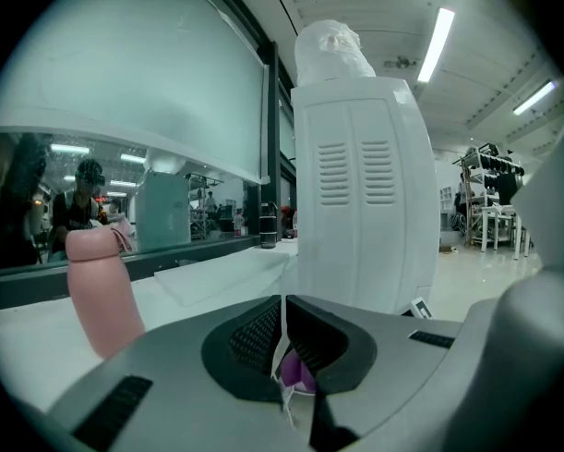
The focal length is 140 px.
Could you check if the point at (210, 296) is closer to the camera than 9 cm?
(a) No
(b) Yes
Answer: a
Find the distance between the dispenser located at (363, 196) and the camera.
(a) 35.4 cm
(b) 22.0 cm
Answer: b
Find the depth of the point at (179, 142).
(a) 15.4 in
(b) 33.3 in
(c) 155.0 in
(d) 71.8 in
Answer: a
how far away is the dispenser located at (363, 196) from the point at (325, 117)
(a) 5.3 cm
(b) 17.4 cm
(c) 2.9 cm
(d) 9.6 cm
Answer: b
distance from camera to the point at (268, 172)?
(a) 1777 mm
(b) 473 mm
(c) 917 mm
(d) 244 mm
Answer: c
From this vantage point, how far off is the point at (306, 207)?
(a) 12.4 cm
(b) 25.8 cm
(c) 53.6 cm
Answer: b
